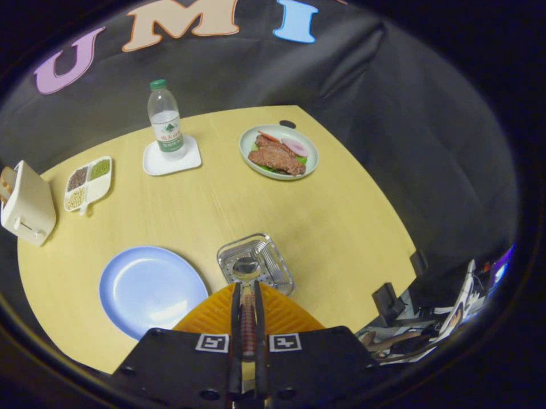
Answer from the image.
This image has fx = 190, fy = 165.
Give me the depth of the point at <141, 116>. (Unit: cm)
46 centimeters

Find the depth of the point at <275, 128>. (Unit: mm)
505 millimeters

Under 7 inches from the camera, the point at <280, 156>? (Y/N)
N

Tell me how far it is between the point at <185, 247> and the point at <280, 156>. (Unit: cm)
30 centimeters

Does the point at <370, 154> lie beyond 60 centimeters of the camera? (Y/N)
Y

